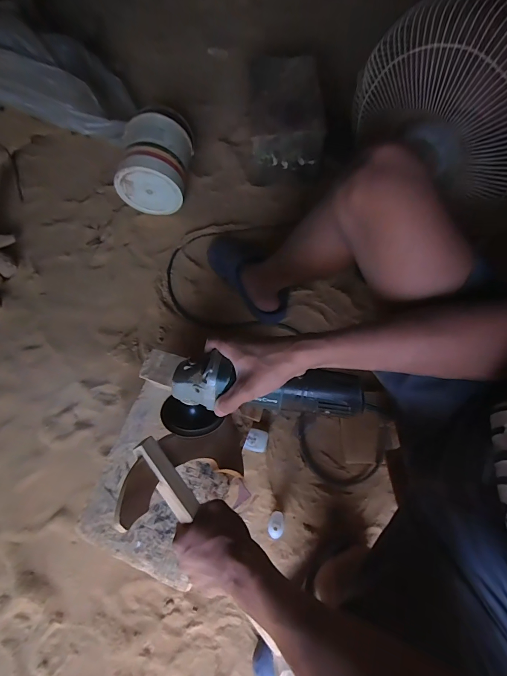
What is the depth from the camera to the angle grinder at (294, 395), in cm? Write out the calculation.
Edges: (160, 412), (361, 385)
Real size parallel to the image plane ≈ 26.7 cm
Apparent size = √((361 - 160)² + (412 - 385)²) = 203 px
Focal length ≈ 330 px
Depth = focal length · real size / apparent size = 330 · 26.7 / 203 = 43.4 cm
